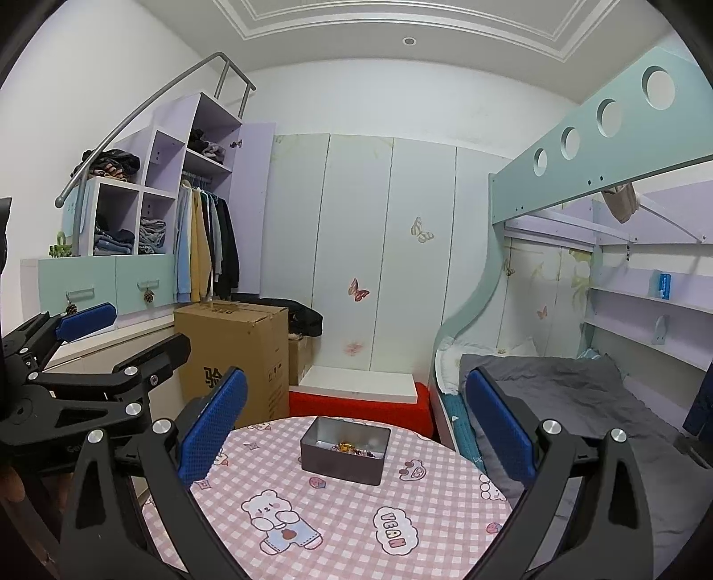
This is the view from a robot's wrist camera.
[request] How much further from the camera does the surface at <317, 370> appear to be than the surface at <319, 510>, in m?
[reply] 1.29 m
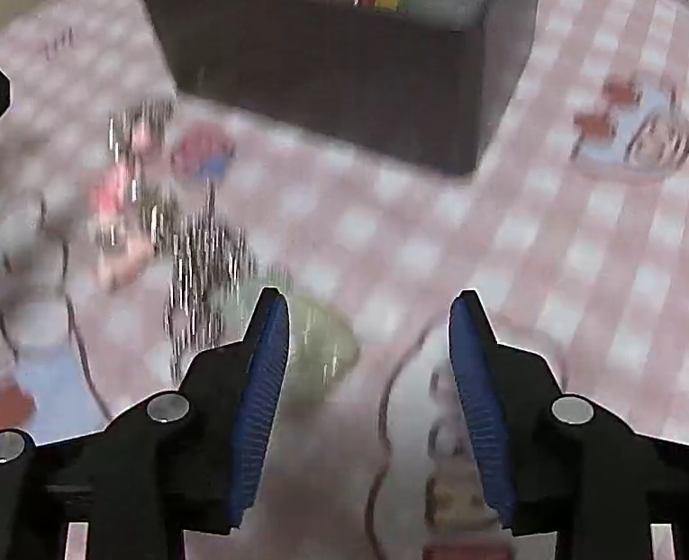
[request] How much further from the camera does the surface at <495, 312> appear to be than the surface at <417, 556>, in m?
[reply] 0.03 m
